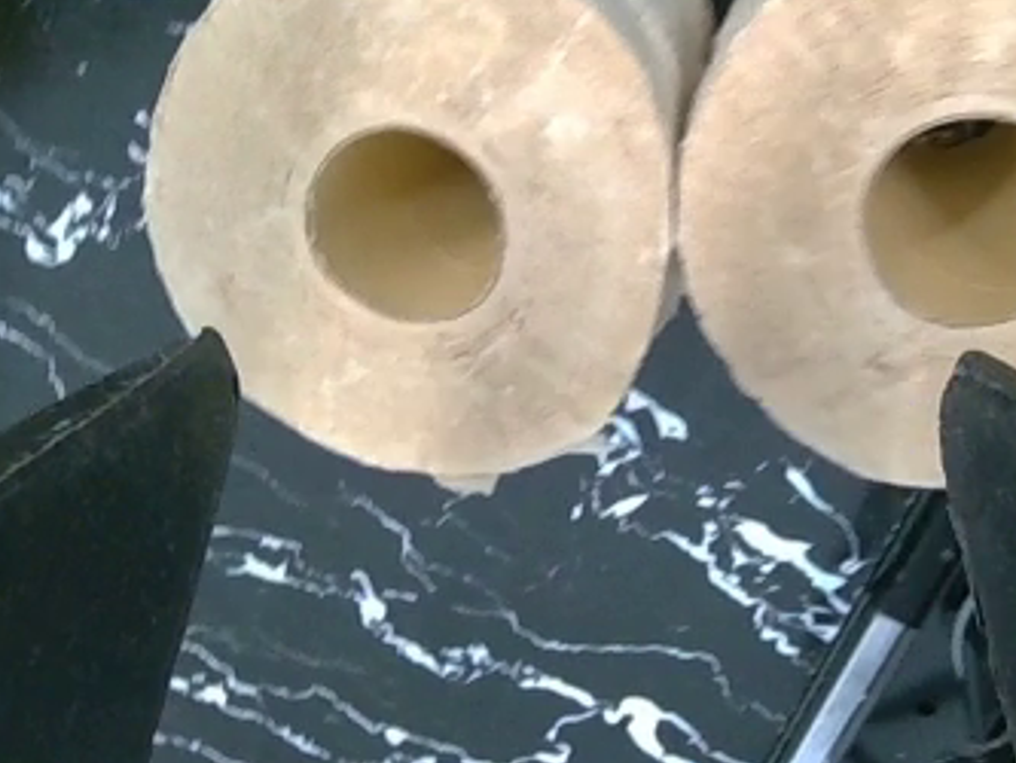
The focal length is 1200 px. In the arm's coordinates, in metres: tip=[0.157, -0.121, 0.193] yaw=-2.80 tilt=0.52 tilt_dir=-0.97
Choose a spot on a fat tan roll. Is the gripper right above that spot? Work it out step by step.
Fat tan roll: at (1014, 157)
Going straight down, the gripper lands at: (648, 172)
Offset right in the image ≈ 0.072 m
Offset up in the image ≈ -0.006 m
Image right, in the arm's axes = (cos(yaw), sin(yaw)) = (cos(-2.80), sin(-2.80)) = (-0.942, -0.335)
Image up, in the arm's axes = (-sin(yaw), cos(yaw)) = (0.335, -0.942)
Move = offset right · image right + offset up · image up = 0.072 · (-0.942, -0.335) + (-0.006) · (0.335, -0.942) = (-0.070, -0.018) m
Target = tip + move = (0.157, -0.121) + (-0.070, -0.018) = (0.087, -0.139) m
Distance to move = √((-0.070)² + (-0.018)²) = 0.072 m
Lined up (within 0.02 m)? 0.072 ≥ 0.02, so no
